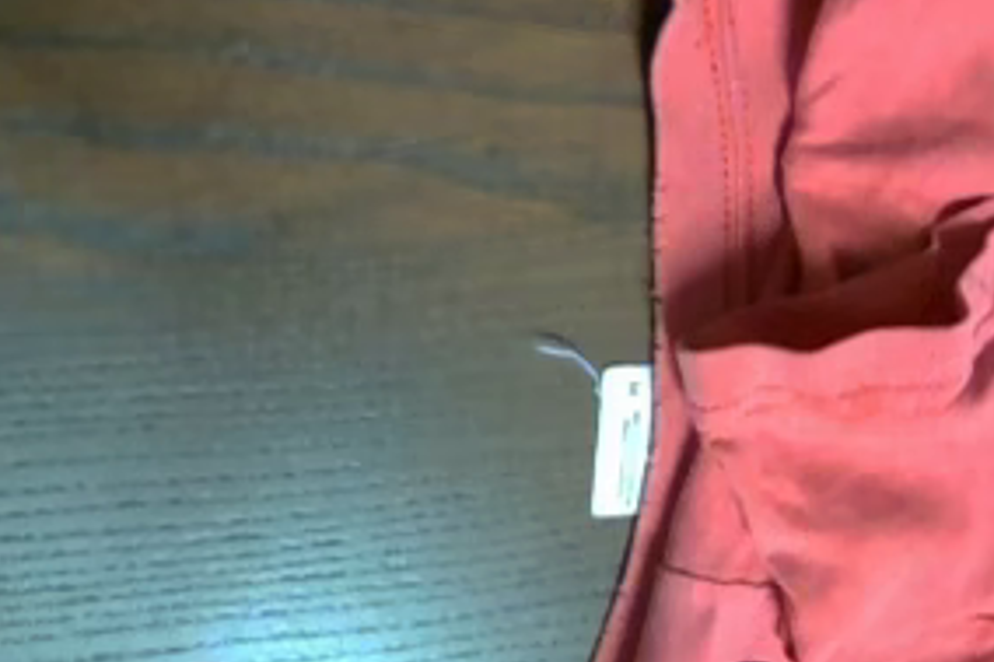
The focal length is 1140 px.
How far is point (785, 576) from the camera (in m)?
0.249
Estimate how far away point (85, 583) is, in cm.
21.3
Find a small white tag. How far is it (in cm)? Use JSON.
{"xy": [624, 387], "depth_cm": 23.7}
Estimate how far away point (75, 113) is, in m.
0.197
